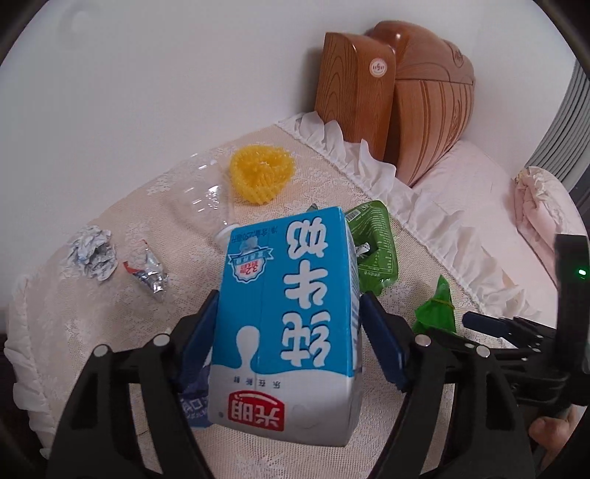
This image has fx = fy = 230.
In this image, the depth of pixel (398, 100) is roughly 36.0 centimeters.
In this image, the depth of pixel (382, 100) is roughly 34.3 centimeters.
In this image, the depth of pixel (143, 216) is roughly 25.6 centimeters.
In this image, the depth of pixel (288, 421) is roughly 6.4 centimeters.
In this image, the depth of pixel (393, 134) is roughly 42.0 centimeters.
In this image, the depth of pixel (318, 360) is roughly 7.5 centimeters.
